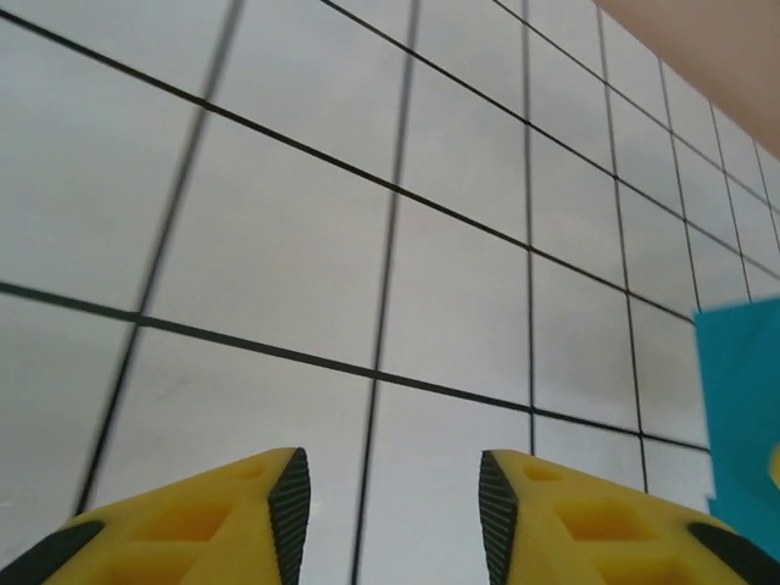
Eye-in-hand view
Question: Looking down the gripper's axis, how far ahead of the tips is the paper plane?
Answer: 109mm

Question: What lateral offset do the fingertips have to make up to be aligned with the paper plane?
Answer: right: 166mm

